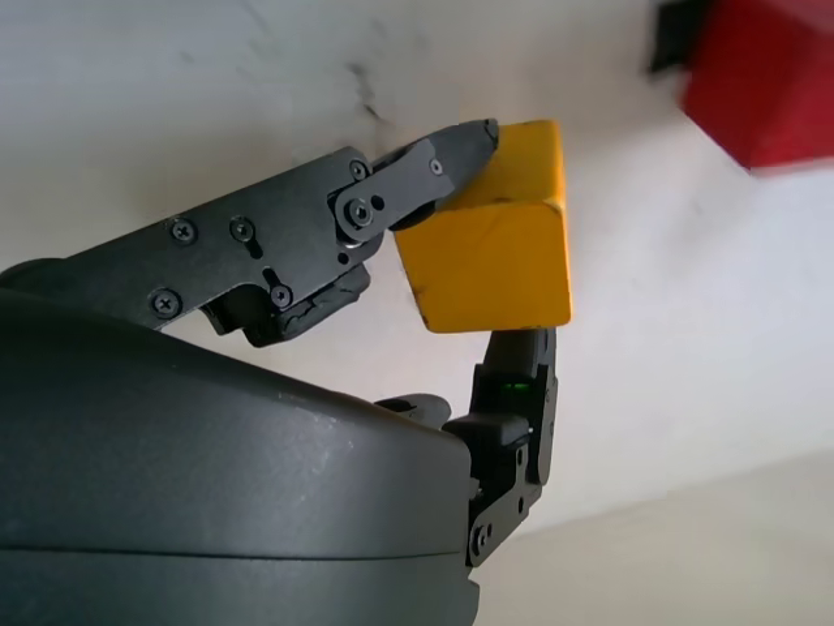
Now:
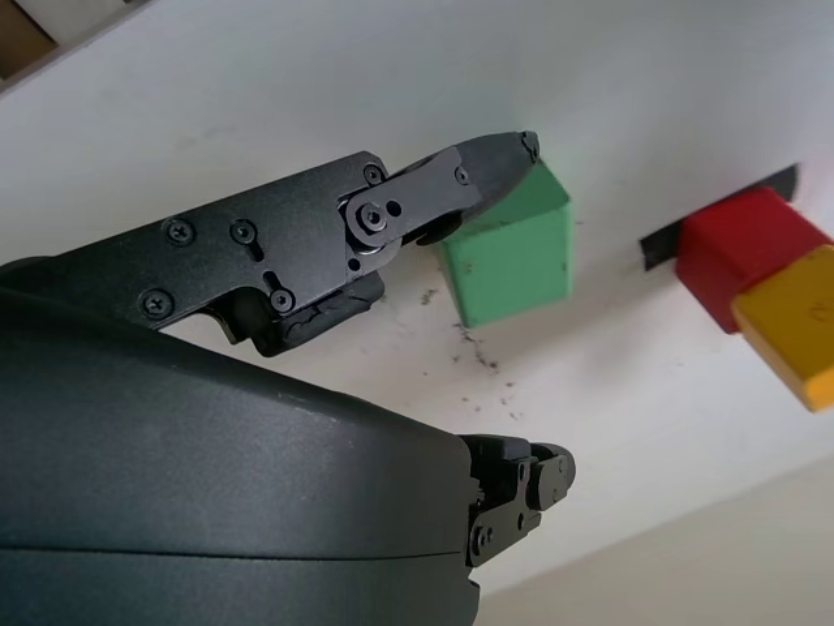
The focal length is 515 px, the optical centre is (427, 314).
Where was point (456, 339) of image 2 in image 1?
[351, 102]
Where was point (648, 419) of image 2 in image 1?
[569, 363]
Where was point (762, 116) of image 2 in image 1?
out of view
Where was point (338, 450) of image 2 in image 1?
on the gripper
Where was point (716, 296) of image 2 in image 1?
[743, 113]
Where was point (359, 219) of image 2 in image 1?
moved
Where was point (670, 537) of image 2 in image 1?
[546, 535]
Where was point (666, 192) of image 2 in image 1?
out of view
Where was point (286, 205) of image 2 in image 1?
on the gripper
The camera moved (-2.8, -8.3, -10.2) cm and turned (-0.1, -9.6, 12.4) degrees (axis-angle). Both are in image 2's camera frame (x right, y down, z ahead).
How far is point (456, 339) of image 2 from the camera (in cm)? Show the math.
Match in image 1: (351, 102)
Lens distortion: small
With the camera's turn undone = (351, 102) rotated by (0.1, 9.6, -12.4) degrees = (394, 116)
Shift in y = 116 - 339 = -223 px
Pixels from centre = 116 - 314 = -198 px
Depth = (focal length * move down - pixels from centre * move ahead) / shift = (515 * (-8.3) - (-198) * (-10.2)) / (-223) = (-4274.5 - 2019.6) / (-223) = -6294.1 / (-223) = 28.2 cm
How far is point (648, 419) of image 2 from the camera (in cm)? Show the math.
Match in image 1: (569, 363)
Lens distortion: small
With the camera's turn undone = (569, 363) rotated by (0.1, 9.6, -12.4) degrees = (674, 322)
Shift in y = 322 - 419 = -97 px
Pixels from centre = 322 - 314 = 8 px
Depth = (focal length * move down - pixels from centre * move ahead) / shift = (515 * (-8.3) - 8 * (-10.2)) / (-97) = (-4274.5 - (-81.6)) / (-97) = -4192.9 / (-97) = 43.2 cm
